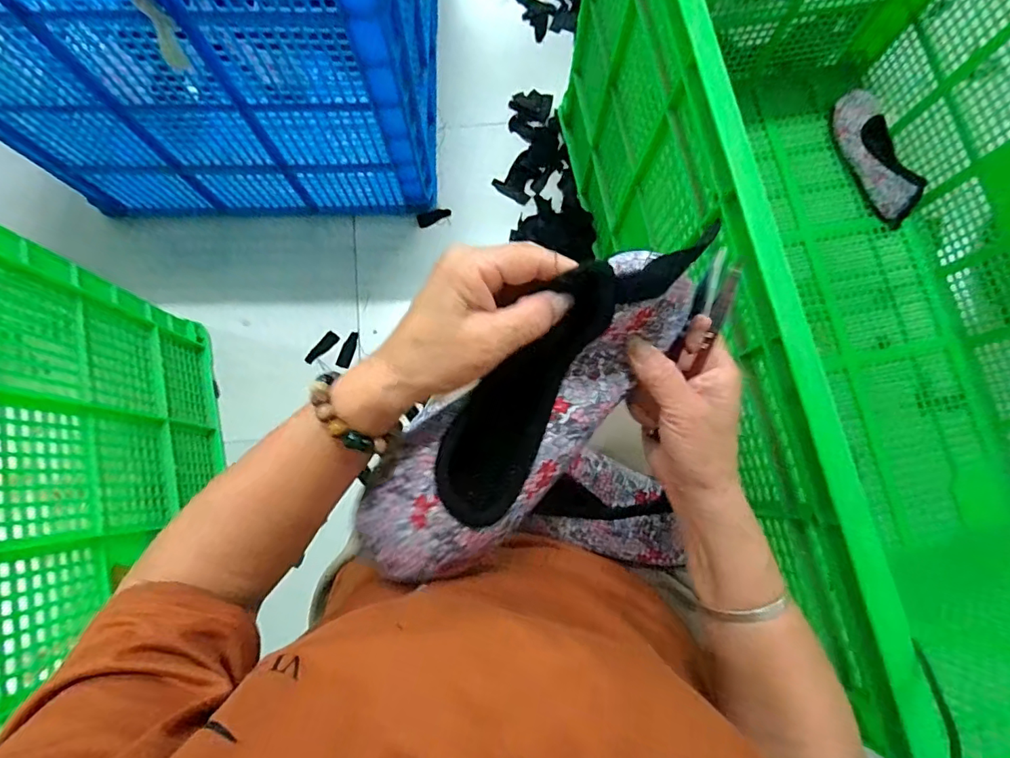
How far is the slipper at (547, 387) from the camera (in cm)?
30.5
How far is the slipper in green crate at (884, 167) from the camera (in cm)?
101.5
